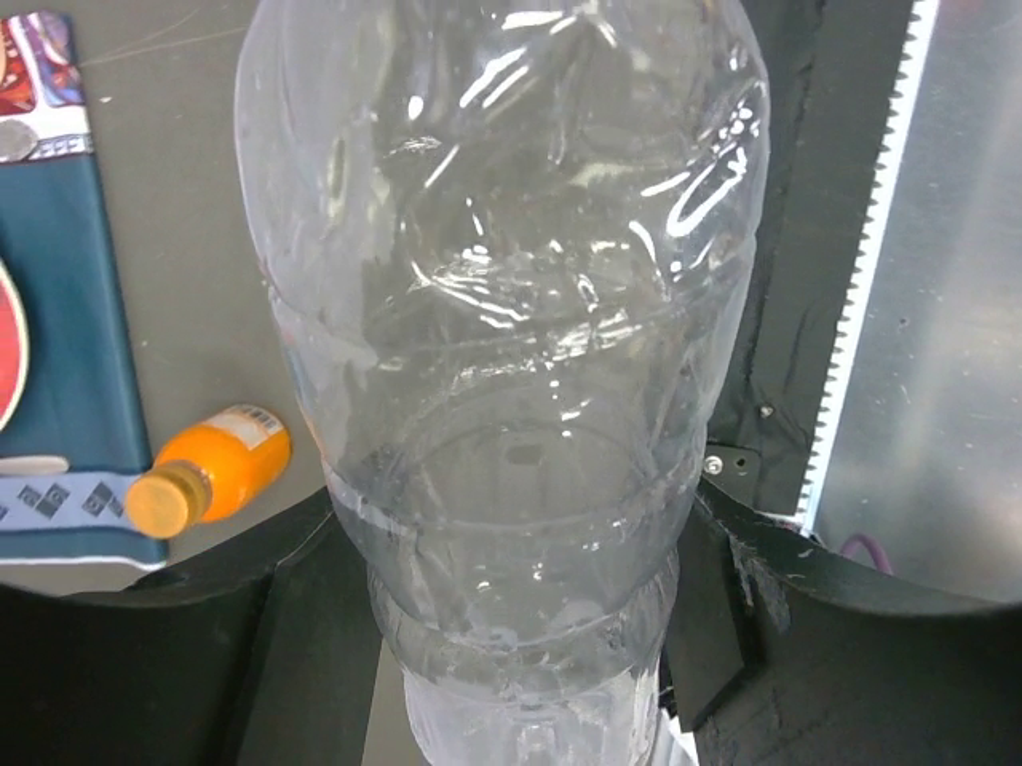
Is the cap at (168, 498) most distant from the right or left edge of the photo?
right
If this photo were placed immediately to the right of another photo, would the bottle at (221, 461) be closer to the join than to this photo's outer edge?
yes
